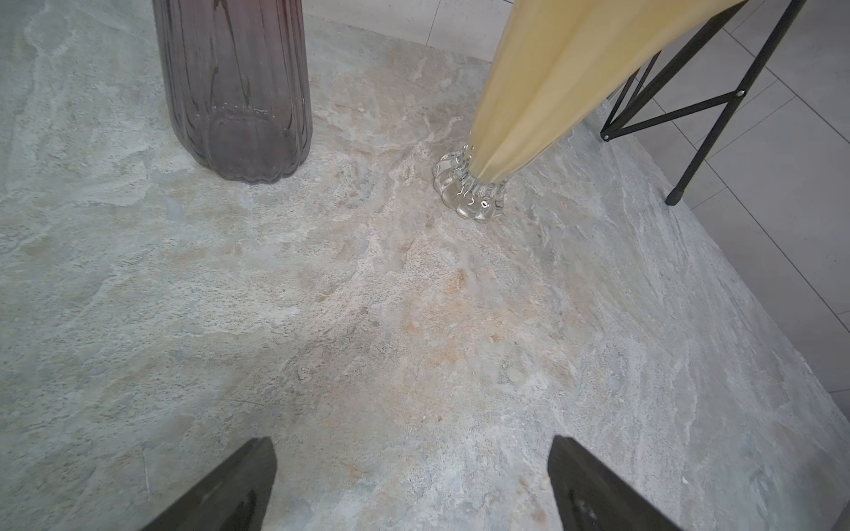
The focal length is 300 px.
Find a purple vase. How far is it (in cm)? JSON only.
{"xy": [231, 47], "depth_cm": 17.8}
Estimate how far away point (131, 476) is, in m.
0.148
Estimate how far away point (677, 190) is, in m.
0.472
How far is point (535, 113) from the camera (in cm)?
22.2
